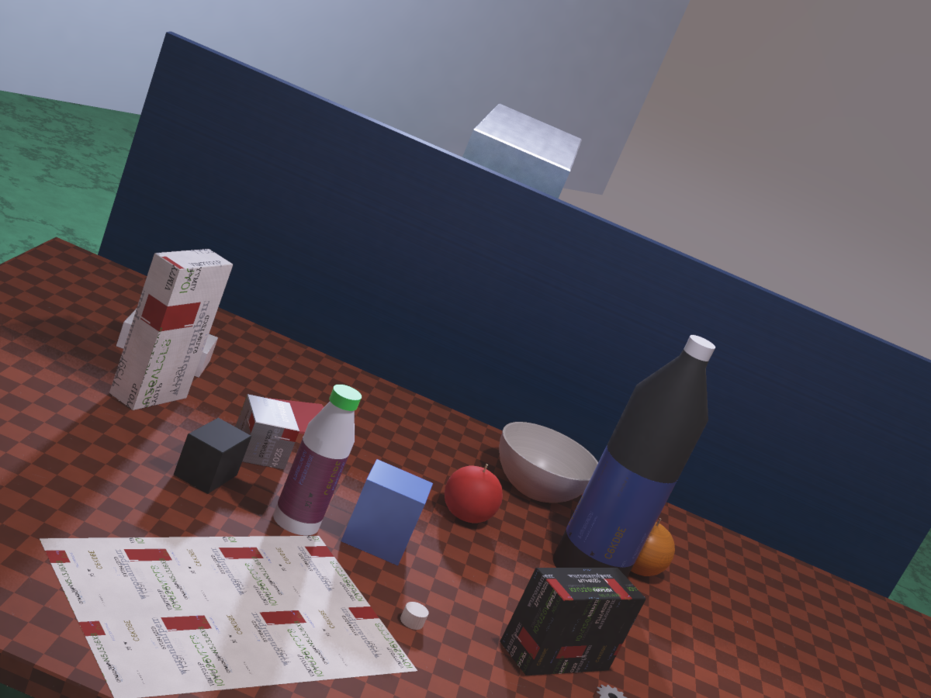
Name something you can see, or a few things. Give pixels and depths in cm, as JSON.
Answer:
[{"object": "box", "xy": [572, 620], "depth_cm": 121.8}]

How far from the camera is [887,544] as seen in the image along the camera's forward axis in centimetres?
195.9

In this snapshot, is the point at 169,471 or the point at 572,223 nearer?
the point at 169,471

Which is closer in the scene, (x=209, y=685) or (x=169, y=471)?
(x=209, y=685)

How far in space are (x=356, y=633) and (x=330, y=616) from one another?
0.030 m

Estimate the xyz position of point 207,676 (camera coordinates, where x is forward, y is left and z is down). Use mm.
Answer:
(1044, 215, 273)

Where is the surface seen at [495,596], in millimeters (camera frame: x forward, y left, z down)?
(1341, -32, 264)

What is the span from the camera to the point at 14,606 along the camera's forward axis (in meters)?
1.030

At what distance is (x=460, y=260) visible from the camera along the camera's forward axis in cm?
191.7

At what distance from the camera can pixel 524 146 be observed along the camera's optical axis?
358.7cm

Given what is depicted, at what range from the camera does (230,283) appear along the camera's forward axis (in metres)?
1.983

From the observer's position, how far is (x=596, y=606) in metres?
1.227

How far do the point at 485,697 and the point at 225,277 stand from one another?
0.555 m

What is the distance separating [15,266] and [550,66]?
15.780 ft

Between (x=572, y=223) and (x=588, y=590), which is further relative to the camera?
(x=572, y=223)

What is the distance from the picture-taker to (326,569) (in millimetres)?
1259

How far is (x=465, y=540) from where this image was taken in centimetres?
142.4

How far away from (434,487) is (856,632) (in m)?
0.581
